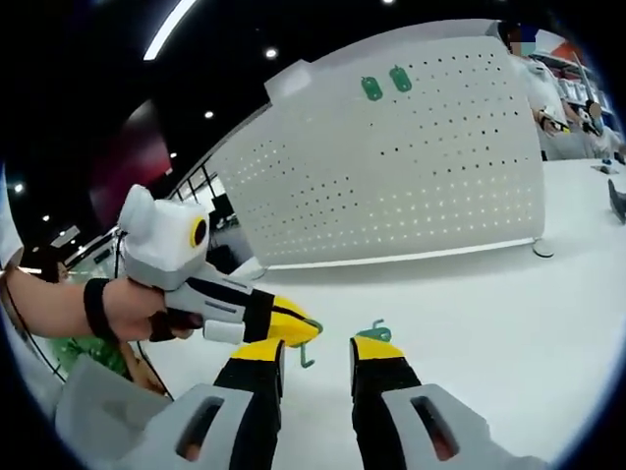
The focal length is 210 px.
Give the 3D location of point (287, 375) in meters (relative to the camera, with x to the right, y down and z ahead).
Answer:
(-0.034, 0.181, 0.224)

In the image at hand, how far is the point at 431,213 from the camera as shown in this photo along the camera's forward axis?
0.314m

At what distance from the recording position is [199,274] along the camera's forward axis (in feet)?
0.558

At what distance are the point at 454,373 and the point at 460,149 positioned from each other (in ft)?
0.999

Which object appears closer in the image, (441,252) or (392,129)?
(392,129)

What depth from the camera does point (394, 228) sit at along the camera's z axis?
361 millimetres

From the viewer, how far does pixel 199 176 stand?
4779 millimetres

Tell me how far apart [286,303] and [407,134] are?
0.297 m

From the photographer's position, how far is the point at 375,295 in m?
0.316

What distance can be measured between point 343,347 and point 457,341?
0.476ft

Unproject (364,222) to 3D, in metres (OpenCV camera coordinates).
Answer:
(0.097, -0.024, 0.386)

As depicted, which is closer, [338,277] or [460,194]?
[460,194]

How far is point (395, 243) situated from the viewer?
0.373 meters

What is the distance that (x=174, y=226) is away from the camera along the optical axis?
0.128 metres

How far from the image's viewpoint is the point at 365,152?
325mm

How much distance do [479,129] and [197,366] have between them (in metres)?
0.620

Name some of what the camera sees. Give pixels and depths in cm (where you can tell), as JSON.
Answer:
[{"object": "loose hook", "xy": [372, 330], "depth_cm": 22.3}, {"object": "person", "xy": [535, 68]}, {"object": "held hook", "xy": [303, 357]}]

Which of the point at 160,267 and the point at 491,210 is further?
the point at 491,210
